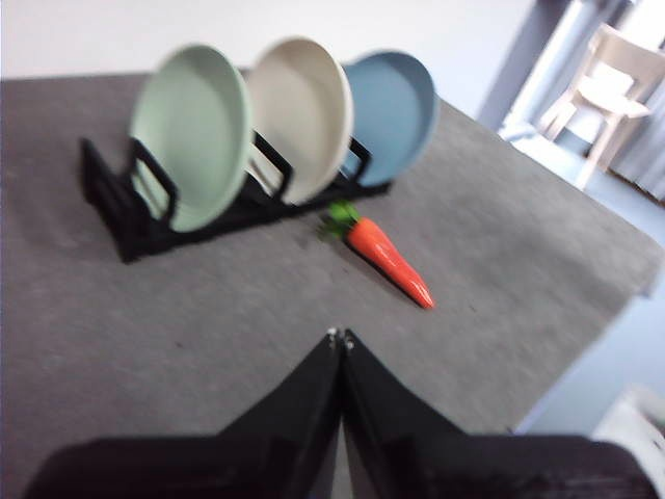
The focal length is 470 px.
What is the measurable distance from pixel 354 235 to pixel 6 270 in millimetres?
364

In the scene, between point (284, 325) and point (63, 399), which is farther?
point (284, 325)

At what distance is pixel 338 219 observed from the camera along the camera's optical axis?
0.61m

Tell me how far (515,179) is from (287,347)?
64.2 cm

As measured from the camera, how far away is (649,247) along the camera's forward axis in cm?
86.6

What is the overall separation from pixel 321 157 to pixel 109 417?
0.35 metres

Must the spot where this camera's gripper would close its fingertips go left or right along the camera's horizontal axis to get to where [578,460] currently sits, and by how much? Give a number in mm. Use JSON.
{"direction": "right", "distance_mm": 26}

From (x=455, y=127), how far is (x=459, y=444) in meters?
1.05

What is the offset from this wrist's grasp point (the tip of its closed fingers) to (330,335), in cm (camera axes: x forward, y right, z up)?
(0.1, -0.3, 0.7)

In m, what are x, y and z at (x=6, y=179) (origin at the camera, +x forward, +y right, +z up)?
(0.539, -0.380, 0.081)

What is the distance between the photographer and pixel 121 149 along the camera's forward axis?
2.110ft

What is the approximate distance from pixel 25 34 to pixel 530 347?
0.81m

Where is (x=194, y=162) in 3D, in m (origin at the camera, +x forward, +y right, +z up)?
(0.541, -0.166, 0.100)

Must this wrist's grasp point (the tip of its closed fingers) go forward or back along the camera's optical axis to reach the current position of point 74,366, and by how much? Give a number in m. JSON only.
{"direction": "forward", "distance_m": 0.277}

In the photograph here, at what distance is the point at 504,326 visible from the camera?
59.5 centimetres

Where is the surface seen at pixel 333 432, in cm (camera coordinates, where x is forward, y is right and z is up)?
(11.5, -0.2, -4.5)

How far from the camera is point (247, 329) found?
47.7cm

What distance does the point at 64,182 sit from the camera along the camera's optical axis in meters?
0.56

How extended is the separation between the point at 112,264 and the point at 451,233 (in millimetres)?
465

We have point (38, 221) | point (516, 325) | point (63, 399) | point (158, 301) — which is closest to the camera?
point (63, 399)

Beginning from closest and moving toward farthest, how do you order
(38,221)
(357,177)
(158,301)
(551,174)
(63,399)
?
(63,399)
(158,301)
(38,221)
(357,177)
(551,174)

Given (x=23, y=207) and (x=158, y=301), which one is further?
(x=23, y=207)

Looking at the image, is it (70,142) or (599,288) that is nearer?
(70,142)

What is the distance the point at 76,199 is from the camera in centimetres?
54.8

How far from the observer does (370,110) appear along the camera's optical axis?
697mm

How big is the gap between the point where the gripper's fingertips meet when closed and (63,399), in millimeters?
349

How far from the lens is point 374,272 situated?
1.966 ft
